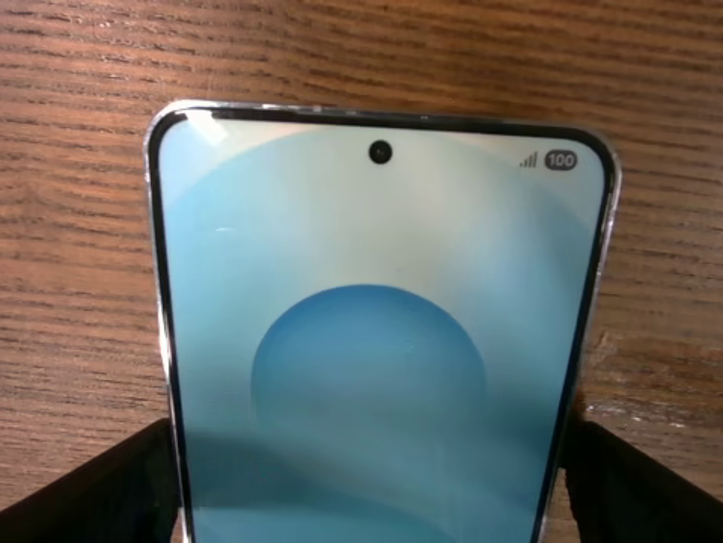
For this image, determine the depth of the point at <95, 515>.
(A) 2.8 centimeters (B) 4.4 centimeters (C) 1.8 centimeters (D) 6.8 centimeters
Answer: D
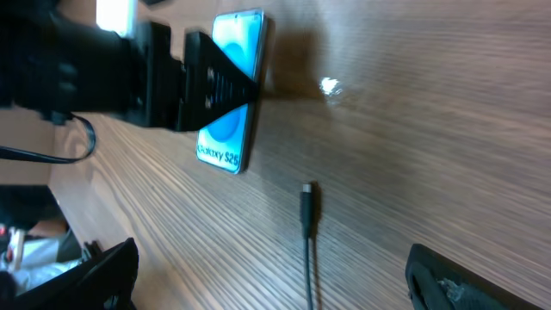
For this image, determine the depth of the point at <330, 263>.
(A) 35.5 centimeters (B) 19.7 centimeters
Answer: B
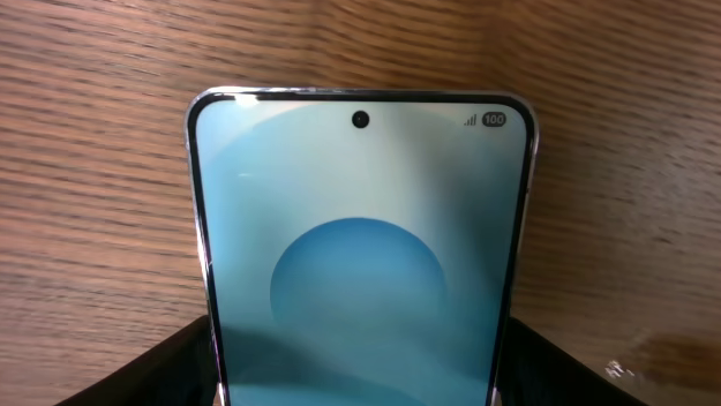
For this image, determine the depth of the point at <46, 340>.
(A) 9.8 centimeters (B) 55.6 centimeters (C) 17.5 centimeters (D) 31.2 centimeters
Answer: A
